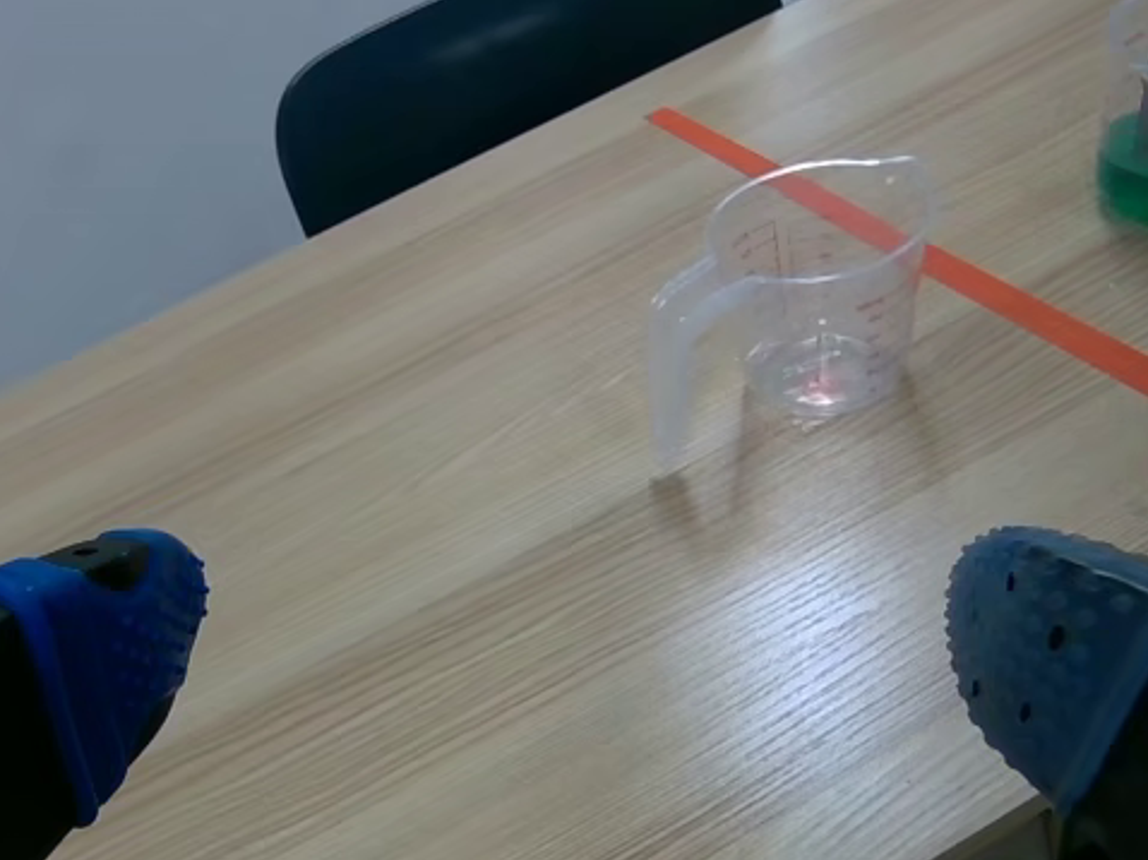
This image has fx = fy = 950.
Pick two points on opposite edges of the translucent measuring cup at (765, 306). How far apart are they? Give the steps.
Physical size ≈ 11.2 cm
Edges: (648, 345), (922, 255)
Size in pixels = √((922 - 648)² + (345 - 255)²) = 288 px
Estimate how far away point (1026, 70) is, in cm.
58.2
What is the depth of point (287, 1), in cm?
120.2
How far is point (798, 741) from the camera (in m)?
0.327
